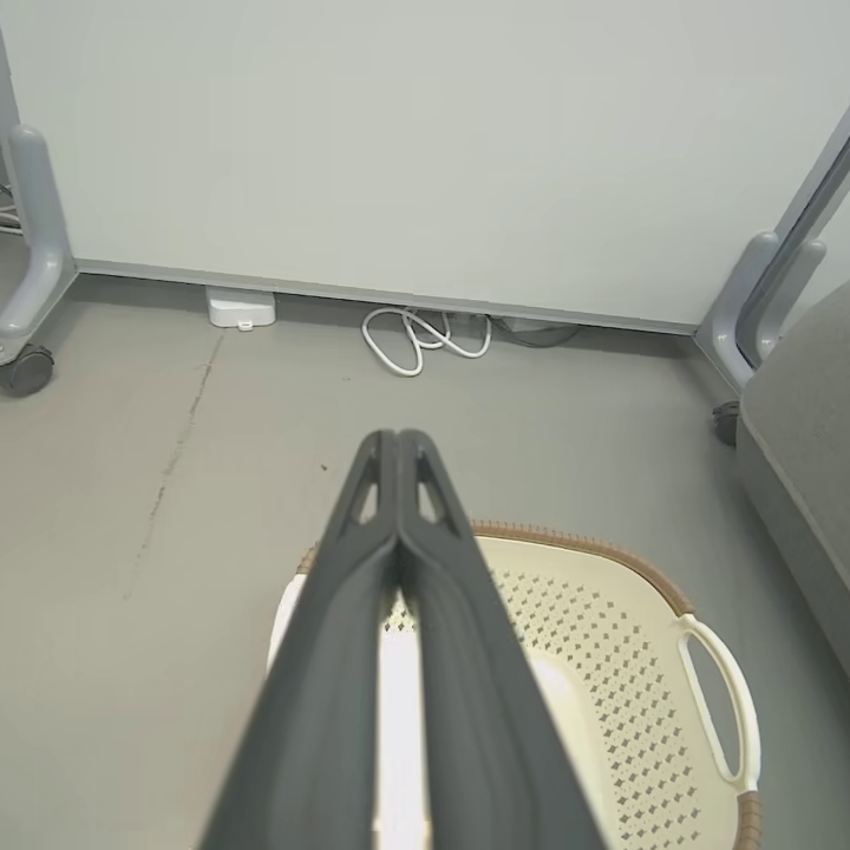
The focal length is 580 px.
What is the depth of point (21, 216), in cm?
68.8
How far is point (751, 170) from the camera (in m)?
0.72
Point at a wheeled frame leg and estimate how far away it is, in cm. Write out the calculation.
Position in the image: (17, 361)
Endpoints: (17, 393), (49, 155)
Apparent size = sqrt((49 - 17)**2 + (393 - 155)**2) = 240 px
Actual size ~ 28.3 cm
Depth = focal length * actual size / apparent size = 580 * 28.3 / 240 = 68.4 cm
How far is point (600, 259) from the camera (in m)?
0.80
